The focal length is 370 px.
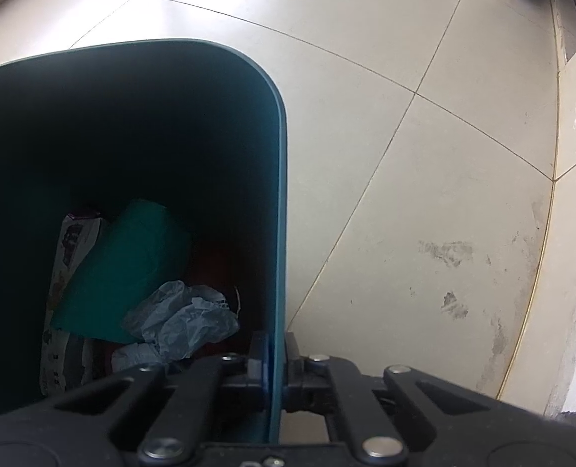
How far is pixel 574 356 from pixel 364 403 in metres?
0.396

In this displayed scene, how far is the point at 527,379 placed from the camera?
35.0cm

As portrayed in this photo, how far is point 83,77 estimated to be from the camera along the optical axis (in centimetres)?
16.4

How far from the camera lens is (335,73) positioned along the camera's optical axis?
552 mm

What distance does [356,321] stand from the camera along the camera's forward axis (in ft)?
1.333

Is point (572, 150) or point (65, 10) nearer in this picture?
point (572, 150)

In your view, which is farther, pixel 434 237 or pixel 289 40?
pixel 289 40

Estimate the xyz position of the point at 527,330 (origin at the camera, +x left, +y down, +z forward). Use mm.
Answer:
(-320, 124, 406)

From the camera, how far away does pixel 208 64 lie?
0.155 metres

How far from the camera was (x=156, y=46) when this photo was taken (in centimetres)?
14.9

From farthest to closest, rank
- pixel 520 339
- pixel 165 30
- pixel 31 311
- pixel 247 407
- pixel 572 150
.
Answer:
pixel 165 30 > pixel 572 150 > pixel 520 339 > pixel 31 311 > pixel 247 407

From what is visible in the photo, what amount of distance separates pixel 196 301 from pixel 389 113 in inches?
16.46

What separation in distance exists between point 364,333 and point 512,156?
0.395 m

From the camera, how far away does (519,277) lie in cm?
44.4

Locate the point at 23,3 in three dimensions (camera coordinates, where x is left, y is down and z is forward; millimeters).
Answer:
(674, -616, 636)

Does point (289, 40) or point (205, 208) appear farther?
point (289, 40)

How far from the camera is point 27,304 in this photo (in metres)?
0.232

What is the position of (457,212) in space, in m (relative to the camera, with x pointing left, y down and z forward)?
(-0.234, -0.031, 0.473)

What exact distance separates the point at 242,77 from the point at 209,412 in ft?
0.436

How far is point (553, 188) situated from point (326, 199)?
0.409m

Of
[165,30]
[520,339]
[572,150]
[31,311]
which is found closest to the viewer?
[31,311]

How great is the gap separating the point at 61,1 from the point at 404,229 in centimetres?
89.0

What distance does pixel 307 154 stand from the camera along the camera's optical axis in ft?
1.597
